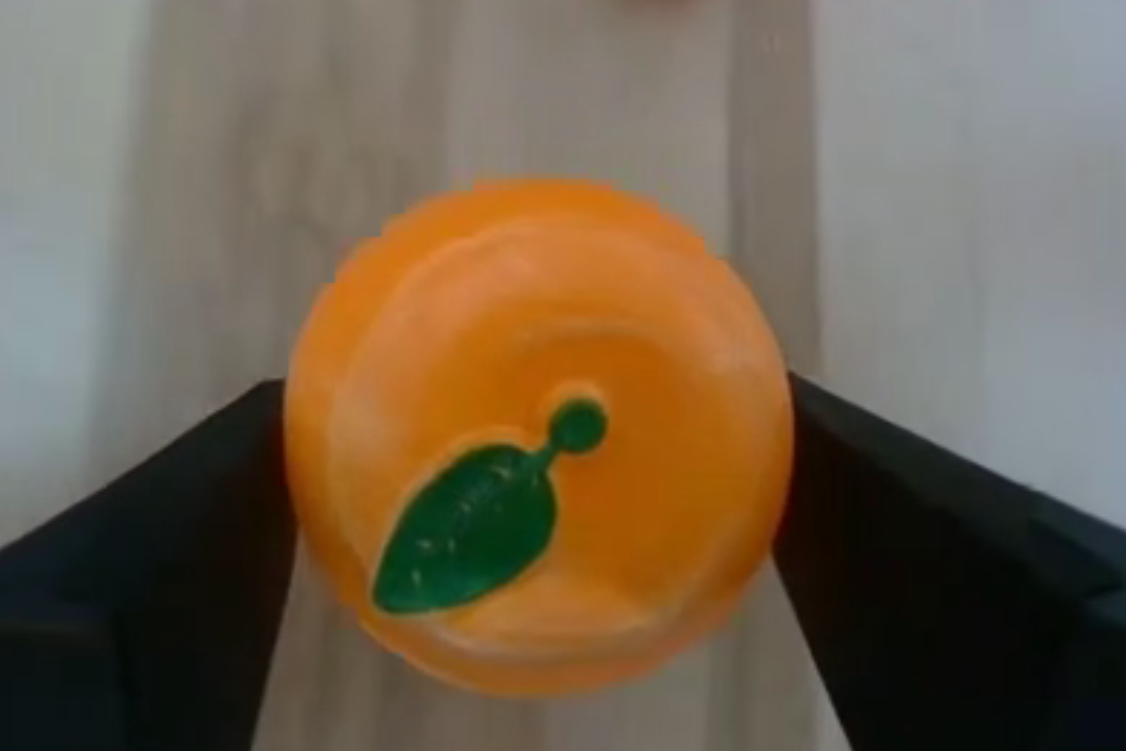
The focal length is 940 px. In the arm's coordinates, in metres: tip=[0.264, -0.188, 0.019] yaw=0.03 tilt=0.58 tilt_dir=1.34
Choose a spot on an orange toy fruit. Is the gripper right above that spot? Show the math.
Orange toy fruit: at (535, 437)
Going straight down, the gripper lands at: (522, 421)
Offset right in the picture ≈ -0.006 m
Offset up in the picture ≈ -0.003 m
Picture right, in the arm's axes = (cos(yaw), sin(yaw)) = (cos(0.03), sin(0.03)) = (1.000, 0.030)
Picture up, in the arm's axes = (-sin(yaw), cos(yaw)) = (-0.030, 1.000)
Move = offset right * picture right + offset up * picture up = -0.006 * (1.000, 0.030) + (-0.003) * (-0.030, 1.000) = (-0.006, -0.003) m
Target = tip + move = (0.264, -0.188) + (-0.006, -0.003) = (0.258, -0.191) m
Length of the move = sqrt((-0.006)^2 + (-0.003)^2) = 0.007 m
Lined up (within 0.02 m)? 0.007 < 0.02, so yes
